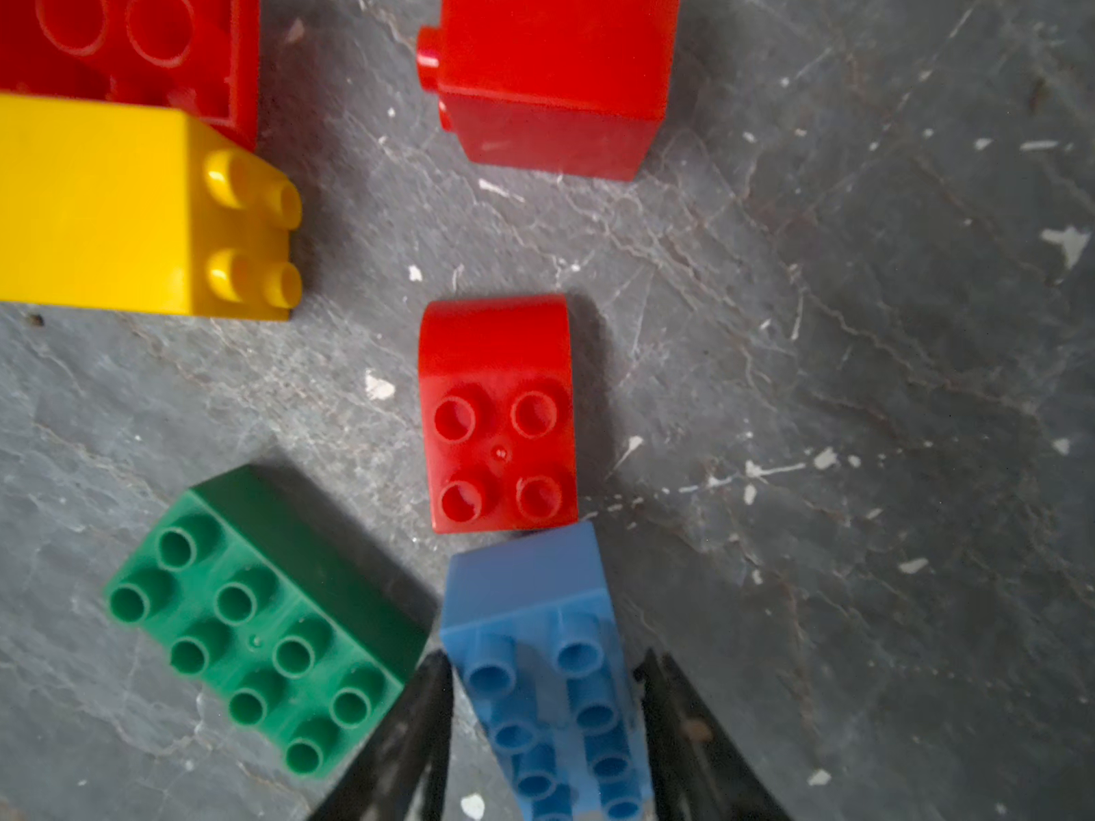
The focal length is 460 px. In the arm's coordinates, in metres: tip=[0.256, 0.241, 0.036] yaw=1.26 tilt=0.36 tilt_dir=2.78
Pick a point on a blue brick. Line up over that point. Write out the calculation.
Blue brick: pixel (539, 661)
Where the gripper would land: (557, 673)
Error right in the image ≈ -0.004 m
Error up in the image ≈ 0.008 m
Image right, in the arm's axes = (cos(yaw), sin(yaw)) = (cos(1.26), sin(1.26)) = (0.306, 0.952)
Image up, in the arm's axes = (-sin(yaw), cos(yaw)) = (-0.952, 0.306)
Move = error right × image right + error up × image up = -0.004 × (0.306, 0.952) + 0.008 × (-0.952, 0.306) = (-0.009, -0.001) m
New position = tip + move = (0.256, 0.241) + (-0.009, -0.001) = (0.247, 0.240) m
Length of the move = √((-0.009)² + (-0.001)²) = 0.009 m
Lined up before moving (within 0.02 m)? 0.009 < 0.02, so yes
